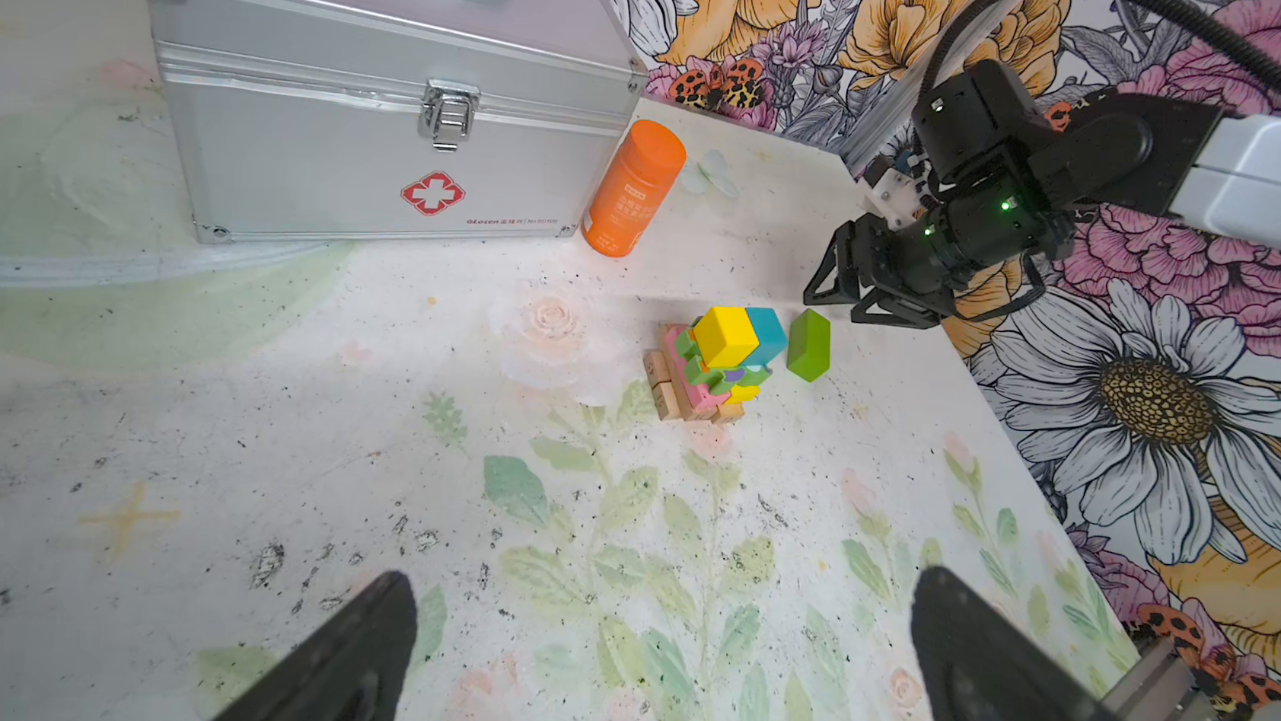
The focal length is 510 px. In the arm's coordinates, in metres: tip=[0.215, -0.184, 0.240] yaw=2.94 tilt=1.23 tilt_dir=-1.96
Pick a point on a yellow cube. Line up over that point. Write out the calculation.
Yellow cube: pixel (723, 331)
Going straight down, the gripper lands at: (438, 720)
Gap right in the image ≈ 0.117 m
Gap up in the image ≈ 0.198 m
Image right, in the arm's axes = (cos(yaw), sin(yaw)) = (cos(2.94), sin(2.94)) = (-0.980, 0.200)
Image up, in the arm's axes = (-sin(yaw), cos(yaw)) = (-0.200, -0.980)
Move = gap right × image right + gap up × image up = 0.117 × (-0.980, 0.200) + 0.198 × (-0.200, -0.980) = (-0.154, -0.171) m
Goal = tip + move = (0.215, -0.184) + (-0.154, -0.171) = (0.061, -0.355) m
Length of the move = √((-0.154)² + (-0.171)²) = 0.230 m
Lined up already (within 0.02 m)? 0.230 ≥ 0.02, so no
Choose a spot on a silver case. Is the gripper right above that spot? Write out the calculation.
Silver case: pixel (302, 43)
Going straight down, the gripper lands at: (438, 720)
Gap right in the image ≈ -0.151 m
Gap up in the image ≈ 0.228 m
Image right, in the arm's axes = (cos(yaw), sin(yaw)) = (cos(2.94), sin(2.94)) = (-0.980, 0.200)
Image up, in the arm's axes = (-sin(yaw), cos(yaw)) = (-0.200, -0.980)
Move = gap right × image right + gap up × image up = -0.151 × (-0.980, 0.200) + 0.228 × (-0.200, -0.980) = (0.102, -0.254) m
Goal = tip + move = (0.215, -0.184) + (0.102, -0.254) = (0.317, -0.438) m
Length of the move = √(0.102² + (-0.254)²) = 0.274 m
Lined up (within 0.02 m)? 0.274 ≥ 0.02, so no
